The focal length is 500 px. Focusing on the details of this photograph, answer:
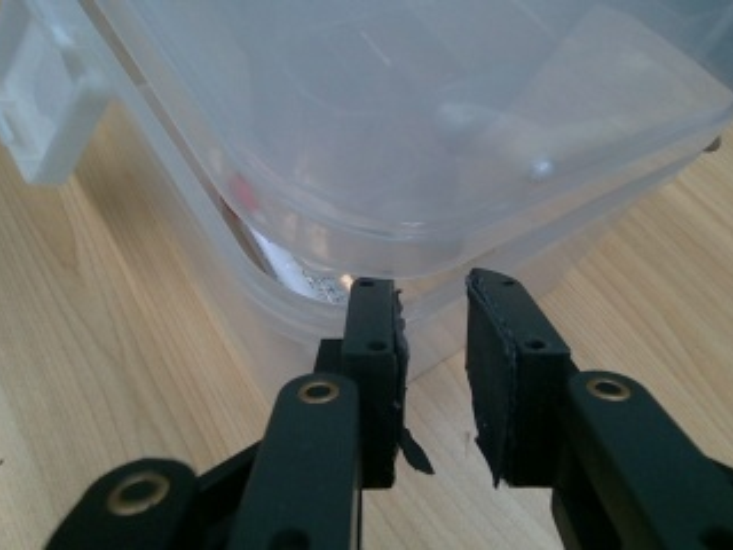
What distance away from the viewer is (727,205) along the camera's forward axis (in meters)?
0.313

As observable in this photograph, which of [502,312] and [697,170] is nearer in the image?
[502,312]

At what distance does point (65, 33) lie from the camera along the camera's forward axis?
0.516 ft

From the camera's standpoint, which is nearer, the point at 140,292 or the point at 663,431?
the point at 663,431

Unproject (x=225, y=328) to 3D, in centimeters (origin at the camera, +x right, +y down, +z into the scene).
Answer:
(-6.1, 2.3, 21.8)

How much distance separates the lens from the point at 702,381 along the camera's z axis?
240 mm

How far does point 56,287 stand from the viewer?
0.711 feet

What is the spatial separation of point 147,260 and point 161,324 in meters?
0.034

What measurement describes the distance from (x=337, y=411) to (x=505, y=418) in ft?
0.093

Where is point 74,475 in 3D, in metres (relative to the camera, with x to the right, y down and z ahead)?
(-0.104, 0.072, 0.181)

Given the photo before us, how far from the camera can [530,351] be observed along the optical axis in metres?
0.074

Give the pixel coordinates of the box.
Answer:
(422, 113)

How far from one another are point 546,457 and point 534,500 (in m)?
0.143

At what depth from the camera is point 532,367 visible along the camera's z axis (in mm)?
74

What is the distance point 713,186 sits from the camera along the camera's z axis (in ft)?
1.049

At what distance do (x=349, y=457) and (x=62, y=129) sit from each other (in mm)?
164

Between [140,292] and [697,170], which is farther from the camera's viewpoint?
[697,170]

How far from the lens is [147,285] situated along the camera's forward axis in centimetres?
22.3
